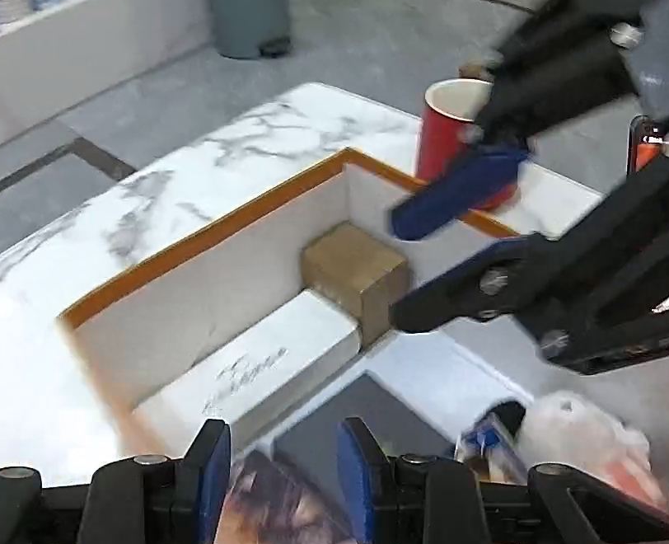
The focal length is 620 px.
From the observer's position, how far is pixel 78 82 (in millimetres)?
1465

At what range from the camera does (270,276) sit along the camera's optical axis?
362mm

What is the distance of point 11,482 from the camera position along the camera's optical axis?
0.278 ft

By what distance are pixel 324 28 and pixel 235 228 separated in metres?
1.597

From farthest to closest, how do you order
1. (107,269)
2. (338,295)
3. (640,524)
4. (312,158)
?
1. (312,158)
2. (107,269)
3. (338,295)
4. (640,524)

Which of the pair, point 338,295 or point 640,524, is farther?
point 338,295

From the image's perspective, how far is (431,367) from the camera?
381 mm

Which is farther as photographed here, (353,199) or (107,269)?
(107,269)

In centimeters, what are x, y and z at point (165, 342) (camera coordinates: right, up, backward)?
(-9.2, -3.8, -32.5)

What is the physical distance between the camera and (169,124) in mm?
1398

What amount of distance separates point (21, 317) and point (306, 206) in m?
0.243

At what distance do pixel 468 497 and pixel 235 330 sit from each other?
28.4 cm

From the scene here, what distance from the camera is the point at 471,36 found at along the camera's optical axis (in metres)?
1.694

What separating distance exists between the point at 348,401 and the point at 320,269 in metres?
0.081

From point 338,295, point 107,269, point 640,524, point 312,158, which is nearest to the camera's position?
point 640,524

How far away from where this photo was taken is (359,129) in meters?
0.616

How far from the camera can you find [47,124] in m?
1.449

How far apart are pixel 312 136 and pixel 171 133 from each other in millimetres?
864

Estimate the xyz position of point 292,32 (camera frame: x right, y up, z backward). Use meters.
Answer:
(-0.112, 0.678, -1.653)

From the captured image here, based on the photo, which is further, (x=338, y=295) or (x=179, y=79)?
(x=179, y=79)

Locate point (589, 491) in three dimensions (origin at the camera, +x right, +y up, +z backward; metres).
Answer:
(0.041, -0.035, -0.088)

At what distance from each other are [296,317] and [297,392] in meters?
0.047

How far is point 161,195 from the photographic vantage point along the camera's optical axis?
0.536m
